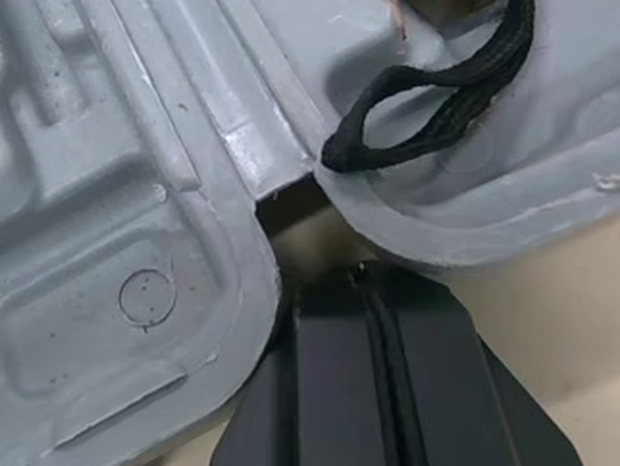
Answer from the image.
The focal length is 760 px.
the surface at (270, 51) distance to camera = 9.2 centimetres
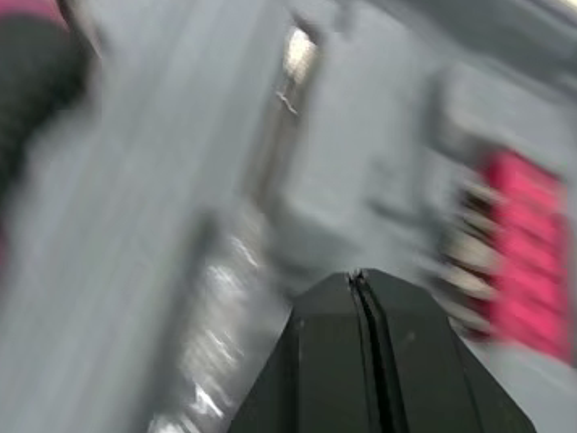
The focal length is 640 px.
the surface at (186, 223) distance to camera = 9.8 centimetres
